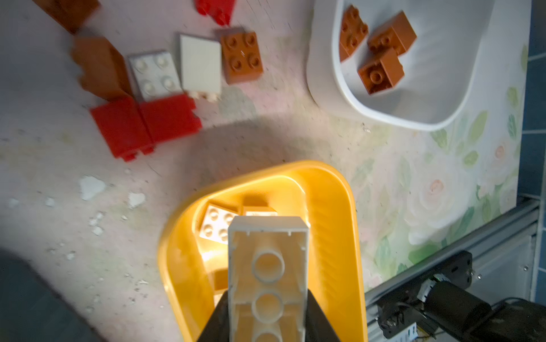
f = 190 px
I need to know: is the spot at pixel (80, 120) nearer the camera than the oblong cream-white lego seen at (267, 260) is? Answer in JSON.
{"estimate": false}

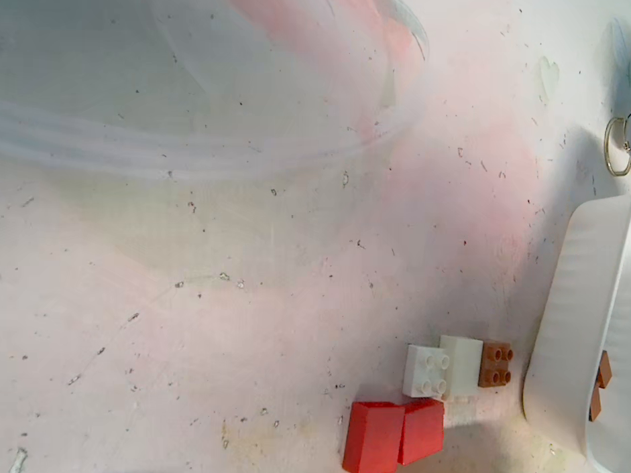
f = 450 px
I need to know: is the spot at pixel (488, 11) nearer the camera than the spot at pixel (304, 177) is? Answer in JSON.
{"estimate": false}

